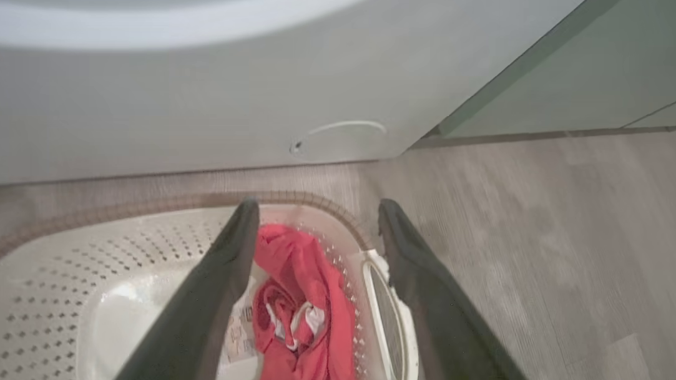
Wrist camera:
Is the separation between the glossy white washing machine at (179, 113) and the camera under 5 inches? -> Nope
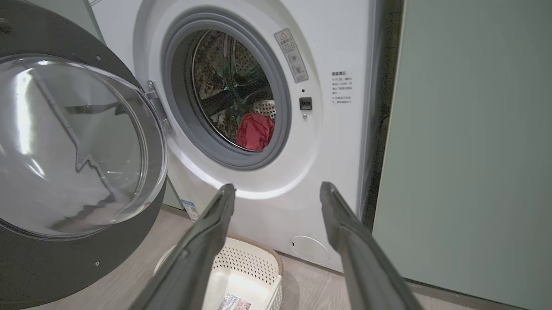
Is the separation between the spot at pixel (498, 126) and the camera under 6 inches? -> Nope
